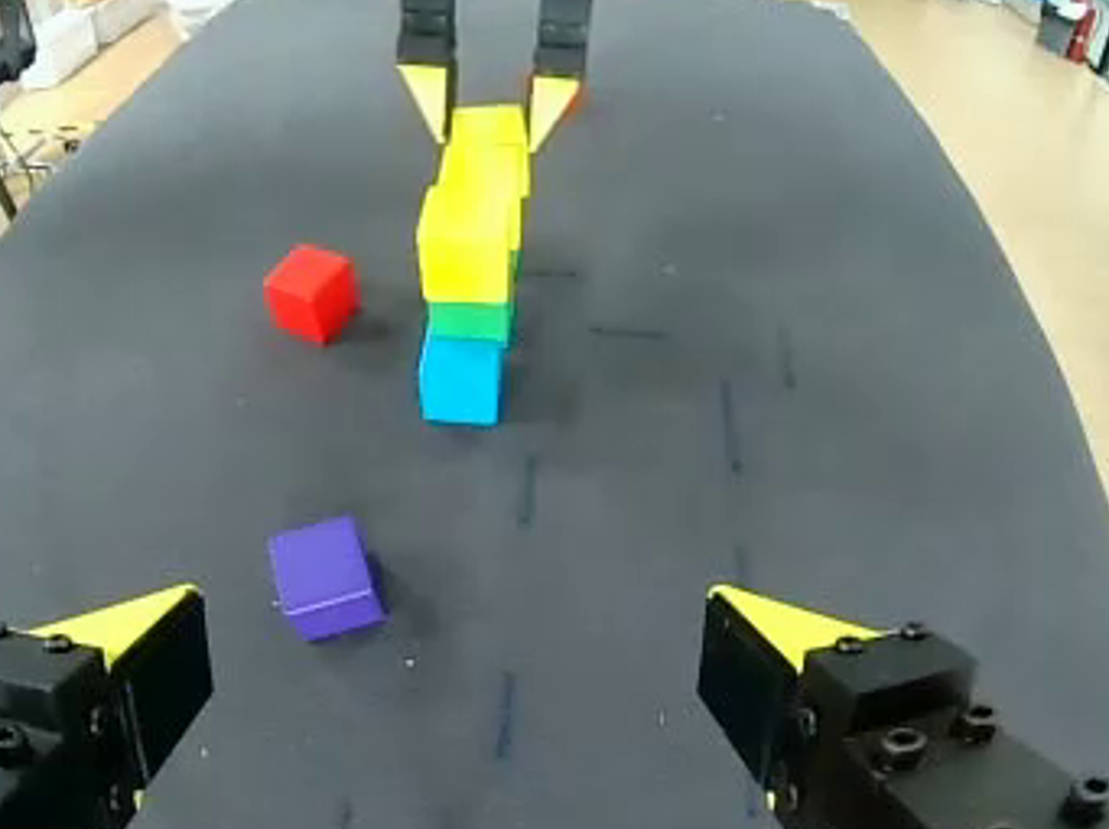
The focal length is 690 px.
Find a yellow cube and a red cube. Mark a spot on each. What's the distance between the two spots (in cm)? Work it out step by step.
Yellow cube: pixel (463, 242), depth ≈ 22.7 cm
Red cube: pixel (310, 290), depth ≈ 29.8 cm
Difference across the image ≈ 7.0 cm
Depth difference = 29.8 - 22.7 = 7.1 cm
Straight-line distance = sqrt(difference across the image^2 + depth difference^2) = sqrt(7.0^2 + 7.1^2) = 10.0 cm
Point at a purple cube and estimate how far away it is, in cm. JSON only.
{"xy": [317, 560], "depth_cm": 21.2}
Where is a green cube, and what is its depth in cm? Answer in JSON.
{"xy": [482, 323], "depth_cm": 25.9}
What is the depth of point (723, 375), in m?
0.292
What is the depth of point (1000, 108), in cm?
206.3
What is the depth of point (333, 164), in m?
0.421
